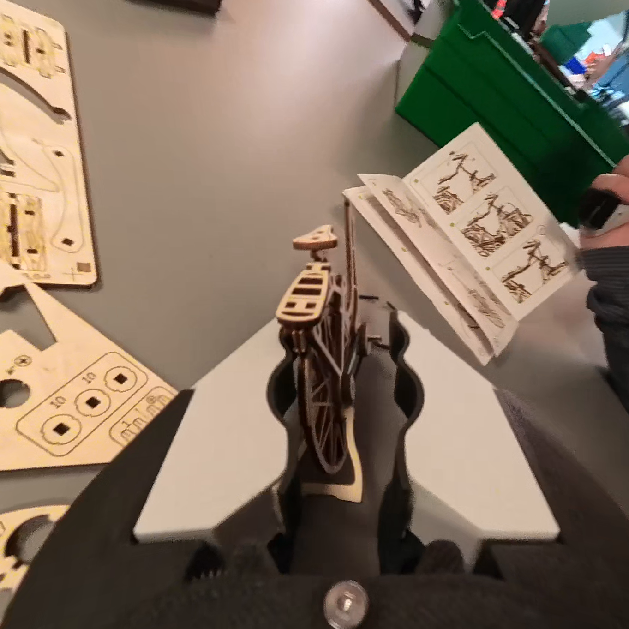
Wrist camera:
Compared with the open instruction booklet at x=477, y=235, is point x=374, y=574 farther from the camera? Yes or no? no
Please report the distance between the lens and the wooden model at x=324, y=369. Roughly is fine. 5 in
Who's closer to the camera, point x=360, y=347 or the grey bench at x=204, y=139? point x=360, y=347
